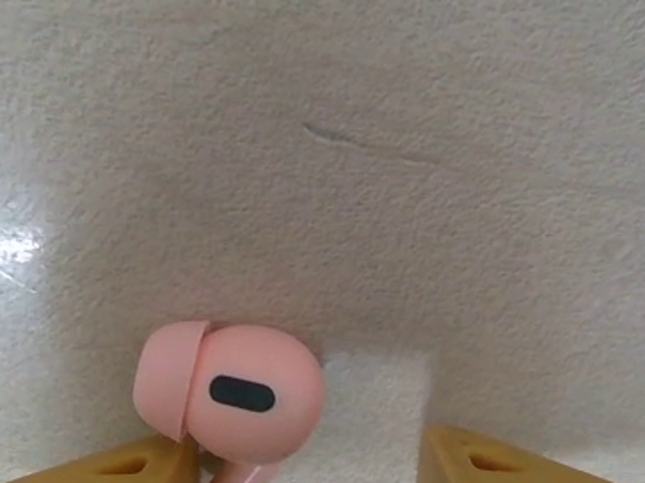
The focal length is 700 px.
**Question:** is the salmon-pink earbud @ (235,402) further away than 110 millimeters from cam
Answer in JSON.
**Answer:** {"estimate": false}

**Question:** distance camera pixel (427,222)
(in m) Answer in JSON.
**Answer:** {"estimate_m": 0.080}

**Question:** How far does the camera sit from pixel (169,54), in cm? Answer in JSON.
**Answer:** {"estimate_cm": 6.9}

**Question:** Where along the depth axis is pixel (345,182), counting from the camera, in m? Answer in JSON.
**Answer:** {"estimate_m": 0.077}

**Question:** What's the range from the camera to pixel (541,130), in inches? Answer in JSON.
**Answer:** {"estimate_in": 2.9}

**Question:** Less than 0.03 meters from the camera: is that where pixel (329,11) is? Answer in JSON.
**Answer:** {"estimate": false}

